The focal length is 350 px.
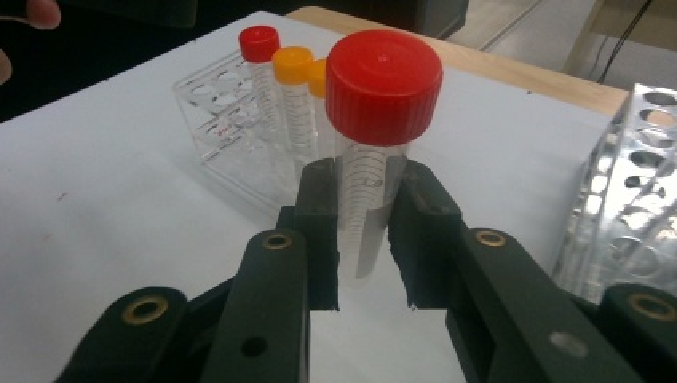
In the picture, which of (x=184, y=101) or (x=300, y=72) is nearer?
(x=300, y=72)

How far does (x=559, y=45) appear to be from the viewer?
1.938 m

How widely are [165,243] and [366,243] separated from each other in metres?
0.199

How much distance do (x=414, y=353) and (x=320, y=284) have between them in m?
0.141

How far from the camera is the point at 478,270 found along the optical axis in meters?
0.065

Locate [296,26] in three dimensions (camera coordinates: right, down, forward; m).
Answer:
(-0.059, -0.233, 0.488)

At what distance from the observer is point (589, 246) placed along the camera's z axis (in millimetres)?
154

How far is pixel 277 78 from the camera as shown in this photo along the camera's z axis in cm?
17.5

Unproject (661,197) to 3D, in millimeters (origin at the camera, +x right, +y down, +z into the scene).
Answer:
(156, 3, 166)

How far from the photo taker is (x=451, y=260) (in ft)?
0.259

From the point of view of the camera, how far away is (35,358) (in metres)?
0.195

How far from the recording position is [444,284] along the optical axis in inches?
3.19

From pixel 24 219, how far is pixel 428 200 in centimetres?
31.9

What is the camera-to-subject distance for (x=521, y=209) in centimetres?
25.7

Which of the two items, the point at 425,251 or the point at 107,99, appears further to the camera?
the point at 107,99

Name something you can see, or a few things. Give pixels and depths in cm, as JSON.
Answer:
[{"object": "red-capped tube", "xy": [376, 136], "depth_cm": 6.0}]

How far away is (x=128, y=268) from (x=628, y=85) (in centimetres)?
212.2

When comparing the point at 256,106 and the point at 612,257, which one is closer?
the point at 612,257
